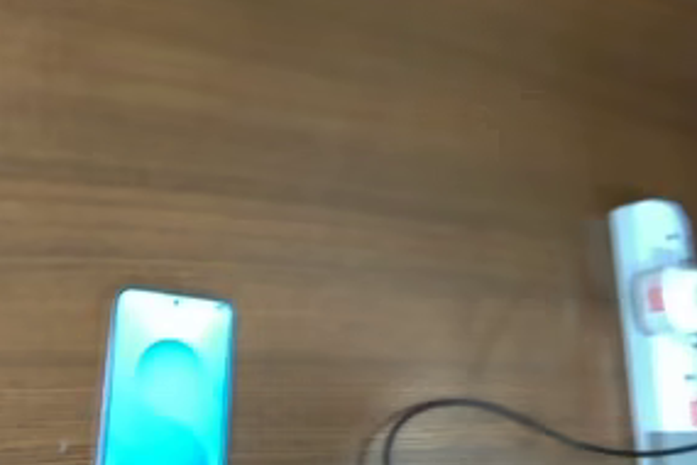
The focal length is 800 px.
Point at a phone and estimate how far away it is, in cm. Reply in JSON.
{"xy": [169, 341], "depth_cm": 44.1}
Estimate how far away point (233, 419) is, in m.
0.45
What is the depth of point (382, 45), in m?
0.56
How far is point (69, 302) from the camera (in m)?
0.43
